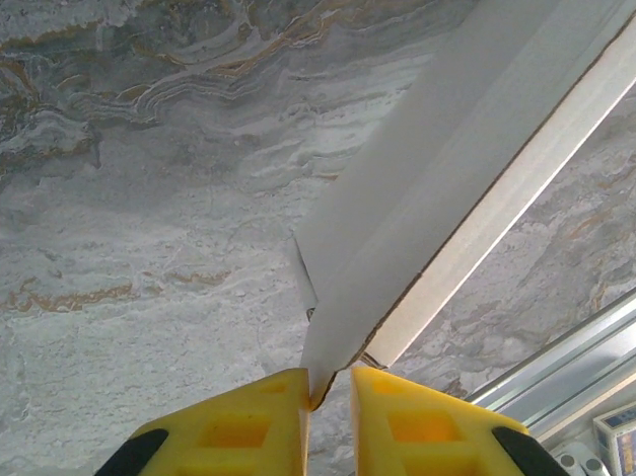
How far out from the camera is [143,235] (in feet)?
0.720

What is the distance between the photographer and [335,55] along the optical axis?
0.712 feet

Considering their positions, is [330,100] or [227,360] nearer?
[330,100]

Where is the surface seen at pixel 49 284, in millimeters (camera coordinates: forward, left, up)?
(216, 147, -25)

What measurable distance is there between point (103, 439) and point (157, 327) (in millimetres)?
79

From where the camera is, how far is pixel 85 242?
215 millimetres

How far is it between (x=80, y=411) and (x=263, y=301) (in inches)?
4.94

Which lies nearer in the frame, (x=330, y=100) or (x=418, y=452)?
(x=418, y=452)

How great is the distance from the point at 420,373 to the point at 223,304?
138 millimetres

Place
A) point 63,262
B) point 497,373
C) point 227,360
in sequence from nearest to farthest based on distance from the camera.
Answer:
point 63,262, point 227,360, point 497,373

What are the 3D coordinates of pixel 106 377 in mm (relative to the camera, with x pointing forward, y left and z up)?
(232, 124, -82)

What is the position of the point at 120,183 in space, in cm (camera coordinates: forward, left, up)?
(21.2, 10.5, 2.9)

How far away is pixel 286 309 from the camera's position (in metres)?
0.241

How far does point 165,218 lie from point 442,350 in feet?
0.636

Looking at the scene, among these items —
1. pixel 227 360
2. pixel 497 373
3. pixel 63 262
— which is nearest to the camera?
pixel 63 262

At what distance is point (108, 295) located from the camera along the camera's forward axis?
0.731 ft

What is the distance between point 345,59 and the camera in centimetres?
21.8

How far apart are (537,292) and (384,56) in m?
0.184

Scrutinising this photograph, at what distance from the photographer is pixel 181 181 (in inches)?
8.55

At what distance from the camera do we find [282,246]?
0.234 metres

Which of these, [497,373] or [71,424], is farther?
[497,373]

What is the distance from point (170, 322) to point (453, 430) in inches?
7.86

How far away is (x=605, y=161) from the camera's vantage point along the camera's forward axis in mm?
257
